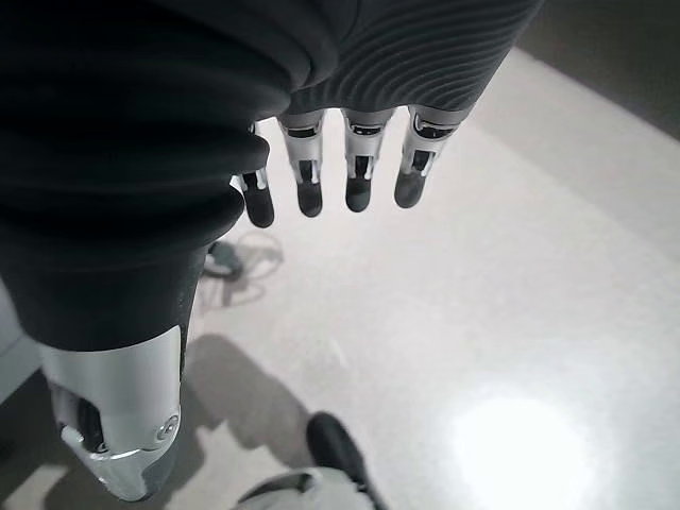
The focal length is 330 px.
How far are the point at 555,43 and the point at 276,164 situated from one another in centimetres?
59.3

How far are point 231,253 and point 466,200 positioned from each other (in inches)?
18.02

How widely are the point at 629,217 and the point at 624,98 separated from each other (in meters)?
0.225

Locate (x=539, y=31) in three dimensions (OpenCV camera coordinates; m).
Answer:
(0.401, -0.445, 0.642)

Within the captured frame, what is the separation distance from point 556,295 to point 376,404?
33.9 cm

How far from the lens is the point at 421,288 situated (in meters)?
0.570

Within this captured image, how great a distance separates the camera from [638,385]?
19.01 inches

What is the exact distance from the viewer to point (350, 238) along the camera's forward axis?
0.620 metres

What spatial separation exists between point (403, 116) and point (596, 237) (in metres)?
0.404

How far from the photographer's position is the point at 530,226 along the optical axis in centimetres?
55.7

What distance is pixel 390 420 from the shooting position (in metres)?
0.532

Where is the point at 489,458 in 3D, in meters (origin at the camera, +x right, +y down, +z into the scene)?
(0.231, 0.305, 0.494)

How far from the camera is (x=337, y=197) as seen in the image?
0.647 m

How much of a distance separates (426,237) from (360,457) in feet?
1.250

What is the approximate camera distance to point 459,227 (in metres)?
0.581

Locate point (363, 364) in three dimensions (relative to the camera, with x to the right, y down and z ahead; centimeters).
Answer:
(4.8, 18.6, 56.1)

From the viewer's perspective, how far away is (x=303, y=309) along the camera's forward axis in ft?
1.986

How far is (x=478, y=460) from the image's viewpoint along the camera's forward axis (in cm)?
49.6
